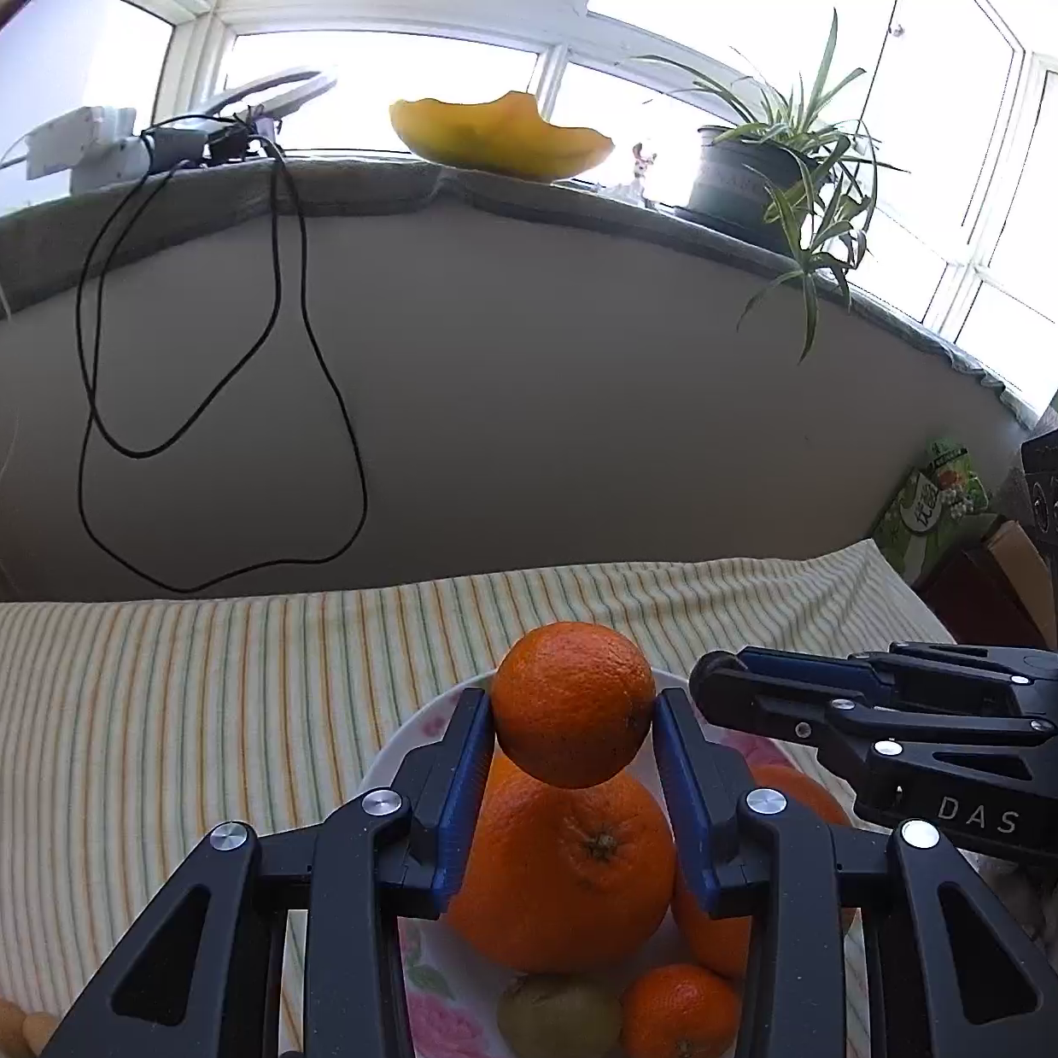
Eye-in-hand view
### With the large orange at (572, 695) as the goal, is the required motion of the potted plant to the left or to the right in the image?
Options: left | right
left

### Is the large orange at (572, 695) less wide than 14 mm?
Options: No | Yes
No

### Imagine someone sliding the yellow dish at (500, 137) over to the potted plant. Right or left, in the image?
Options: right | left
right

### does moving the striped cloth at (173, 738) to the yellow dish at (500, 137) mean bringing it closer to the camera or farther from the camera?
Options: farther | closer
farther

### To reach the potted plant, which is stationary, would the striped cloth at (173, 738) move closer to the camera or farther from the camera?
Options: closer | farther
farther

